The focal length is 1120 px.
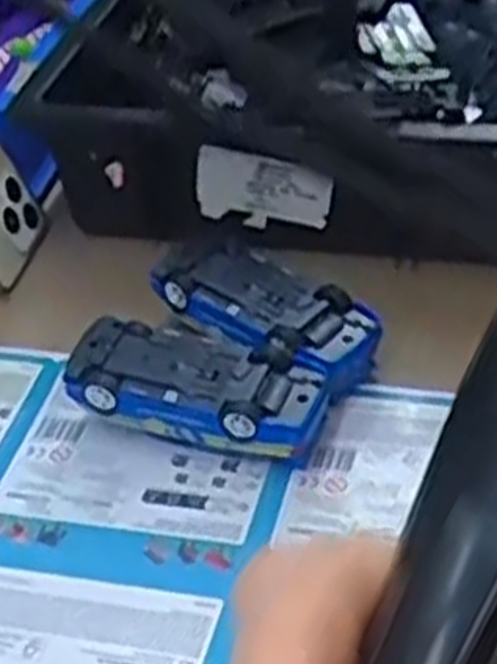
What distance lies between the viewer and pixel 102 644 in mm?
484

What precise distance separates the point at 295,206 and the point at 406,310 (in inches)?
4.08

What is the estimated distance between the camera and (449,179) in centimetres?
63.4

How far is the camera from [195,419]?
21.52 inches

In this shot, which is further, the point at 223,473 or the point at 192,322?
the point at 192,322

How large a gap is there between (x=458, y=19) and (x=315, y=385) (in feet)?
1.070

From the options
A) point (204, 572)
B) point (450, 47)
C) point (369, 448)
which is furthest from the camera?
point (450, 47)

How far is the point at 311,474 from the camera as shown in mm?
552

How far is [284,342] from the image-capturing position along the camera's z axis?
0.574 meters

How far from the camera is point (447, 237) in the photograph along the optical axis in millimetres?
674

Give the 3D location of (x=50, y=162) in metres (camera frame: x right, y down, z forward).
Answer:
(-0.125, -0.106, 0.728)

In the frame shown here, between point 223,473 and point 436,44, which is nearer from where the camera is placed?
point 223,473

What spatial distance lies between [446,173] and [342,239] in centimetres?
9.0

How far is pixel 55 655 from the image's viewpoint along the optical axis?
48.3 centimetres

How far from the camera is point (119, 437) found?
23.21 inches

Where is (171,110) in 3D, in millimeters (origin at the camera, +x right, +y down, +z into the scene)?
(-43, -125, 658)

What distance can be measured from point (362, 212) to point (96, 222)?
0.180 m

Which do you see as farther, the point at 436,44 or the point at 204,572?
the point at 436,44

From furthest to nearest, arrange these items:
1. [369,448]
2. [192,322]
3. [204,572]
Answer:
[192,322] → [369,448] → [204,572]

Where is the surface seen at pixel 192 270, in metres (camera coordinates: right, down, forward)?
(-0.031, -0.033, 0.628)

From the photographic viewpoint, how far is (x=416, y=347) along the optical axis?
0.745m

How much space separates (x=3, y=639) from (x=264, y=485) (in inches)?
5.67

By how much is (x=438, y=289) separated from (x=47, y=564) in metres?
0.314
